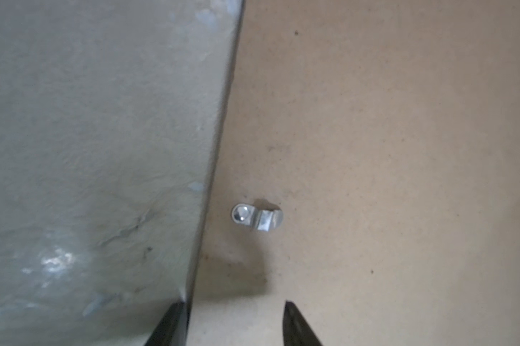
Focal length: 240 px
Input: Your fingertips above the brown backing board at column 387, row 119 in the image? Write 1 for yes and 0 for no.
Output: 0.
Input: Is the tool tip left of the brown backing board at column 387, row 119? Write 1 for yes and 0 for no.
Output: 1
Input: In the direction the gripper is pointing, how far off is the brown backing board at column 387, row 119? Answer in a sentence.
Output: The forward distance from the fingertips along the gripper's axis to the brown backing board at column 387, row 119 is 0.039 meters.
